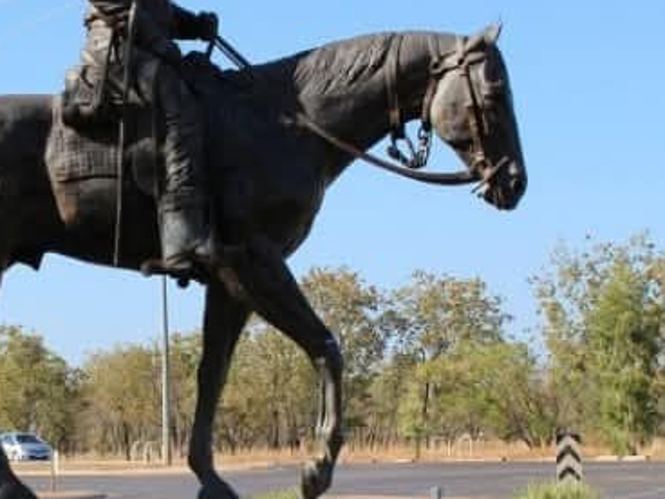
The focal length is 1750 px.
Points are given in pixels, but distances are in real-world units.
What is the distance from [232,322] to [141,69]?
1.26 metres

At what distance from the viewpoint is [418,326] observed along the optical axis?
214 feet

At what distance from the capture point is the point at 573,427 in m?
59.0

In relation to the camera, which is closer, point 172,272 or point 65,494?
point 172,272

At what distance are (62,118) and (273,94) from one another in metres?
0.96

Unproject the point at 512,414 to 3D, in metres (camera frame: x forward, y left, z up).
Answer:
(59.96, -6.05, -5.60)

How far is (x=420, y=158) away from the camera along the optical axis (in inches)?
309

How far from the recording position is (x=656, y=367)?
189 ft

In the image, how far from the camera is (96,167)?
780cm

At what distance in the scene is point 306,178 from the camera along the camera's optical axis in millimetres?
7757

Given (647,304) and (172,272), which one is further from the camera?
(647,304)

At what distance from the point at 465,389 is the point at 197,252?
5221 cm

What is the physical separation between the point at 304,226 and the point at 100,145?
0.98m

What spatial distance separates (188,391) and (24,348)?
32.2 ft

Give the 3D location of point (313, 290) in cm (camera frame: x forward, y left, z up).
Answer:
(6164, 67, -142)

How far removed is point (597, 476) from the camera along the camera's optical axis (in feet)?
121

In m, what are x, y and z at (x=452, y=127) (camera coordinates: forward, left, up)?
(7.67, -0.51, 0.53)

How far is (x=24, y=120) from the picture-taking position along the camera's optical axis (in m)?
7.96

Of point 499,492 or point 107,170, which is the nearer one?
point 107,170

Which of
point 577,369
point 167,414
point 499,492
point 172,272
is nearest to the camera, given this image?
point 172,272

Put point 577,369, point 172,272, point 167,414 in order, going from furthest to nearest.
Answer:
point 577,369 > point 167,414 > point 172,272

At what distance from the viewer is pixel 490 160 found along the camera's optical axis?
7.66 meters

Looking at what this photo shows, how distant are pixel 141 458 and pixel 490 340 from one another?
1340cm
